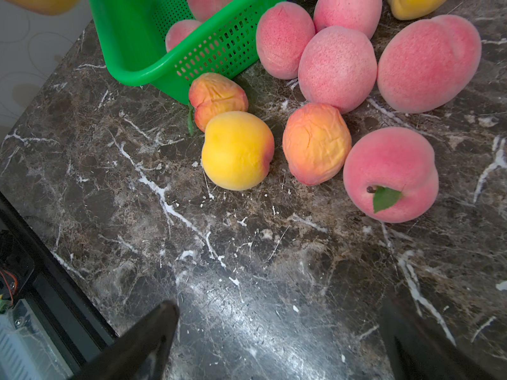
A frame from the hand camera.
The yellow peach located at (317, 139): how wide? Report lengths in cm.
6.2cm
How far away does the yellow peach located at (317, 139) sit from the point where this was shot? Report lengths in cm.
19.1cm
